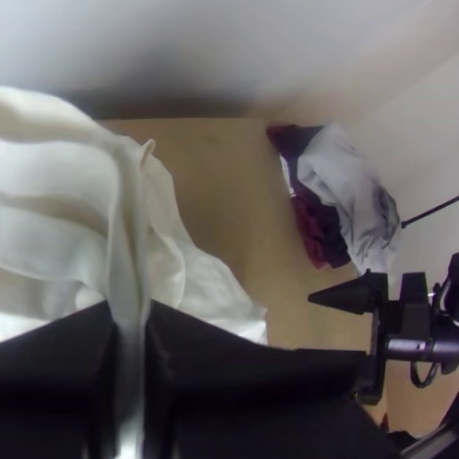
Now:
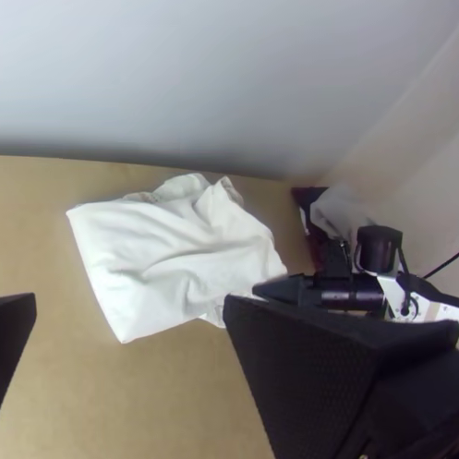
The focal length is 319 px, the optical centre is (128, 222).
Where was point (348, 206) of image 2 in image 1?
[347, 162]
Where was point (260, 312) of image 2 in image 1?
on the gripper
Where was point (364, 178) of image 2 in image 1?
[340, 103]
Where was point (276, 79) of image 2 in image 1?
out of view
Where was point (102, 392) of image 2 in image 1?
out of view
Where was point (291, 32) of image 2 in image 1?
out of view
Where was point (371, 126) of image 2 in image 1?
[360, 49]
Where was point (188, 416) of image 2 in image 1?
out of view
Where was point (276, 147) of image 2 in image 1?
[244, 70]
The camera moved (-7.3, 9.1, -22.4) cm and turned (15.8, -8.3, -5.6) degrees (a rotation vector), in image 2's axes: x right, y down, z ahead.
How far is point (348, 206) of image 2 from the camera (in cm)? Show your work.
In image 1: (347, 162)
Lens distortion: too large to triangulate
Depth by eye ≈ 61.8 cm
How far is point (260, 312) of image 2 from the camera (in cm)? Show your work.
In image 1: it moves with the camera, so can't triangulate
Depth by eye ≈ 8.3 cm
